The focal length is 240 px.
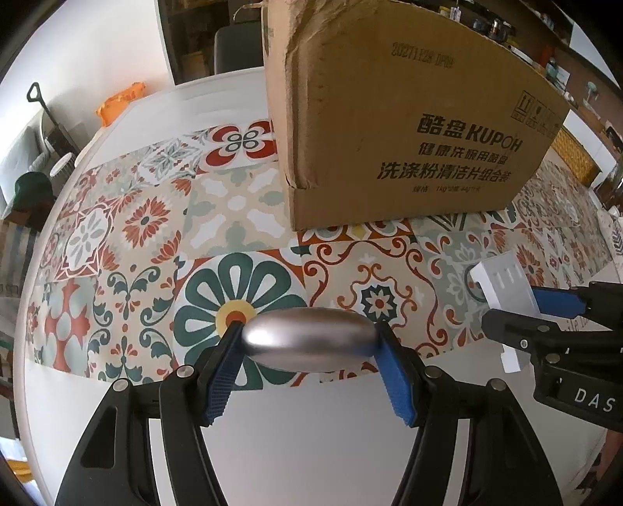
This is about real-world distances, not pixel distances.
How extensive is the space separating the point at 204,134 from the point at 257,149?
0.089 m

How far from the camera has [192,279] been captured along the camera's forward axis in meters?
0.153

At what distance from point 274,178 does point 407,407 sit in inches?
7.67

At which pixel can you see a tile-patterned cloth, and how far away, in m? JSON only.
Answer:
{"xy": [156, 234], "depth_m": 0.171}

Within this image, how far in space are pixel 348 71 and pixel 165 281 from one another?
0.557 ft

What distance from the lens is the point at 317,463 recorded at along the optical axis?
0.101 metres

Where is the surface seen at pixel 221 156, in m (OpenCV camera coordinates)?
(-0.090, -0.112, 0.219)

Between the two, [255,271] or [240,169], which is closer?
[255,271]

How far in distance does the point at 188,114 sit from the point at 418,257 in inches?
14.48

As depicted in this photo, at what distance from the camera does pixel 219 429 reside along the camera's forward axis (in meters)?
0.108

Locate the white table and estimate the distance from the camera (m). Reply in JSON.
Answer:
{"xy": [296, 444], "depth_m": 0.107}

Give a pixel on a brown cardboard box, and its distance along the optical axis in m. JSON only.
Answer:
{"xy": [409, 117], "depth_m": 0.093}

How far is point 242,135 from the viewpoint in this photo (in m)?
0.239

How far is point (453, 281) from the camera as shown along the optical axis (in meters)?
0.157

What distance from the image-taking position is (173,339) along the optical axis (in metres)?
0.132

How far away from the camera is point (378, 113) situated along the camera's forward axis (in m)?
0.091

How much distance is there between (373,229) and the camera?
6.94 inches

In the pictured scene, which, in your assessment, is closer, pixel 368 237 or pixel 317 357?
pixel 317 357

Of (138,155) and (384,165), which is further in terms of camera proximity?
(138,155)

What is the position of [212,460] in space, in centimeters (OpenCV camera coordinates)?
(-5.7, 11.6, 9.8)

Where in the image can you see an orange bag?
(121, 103)
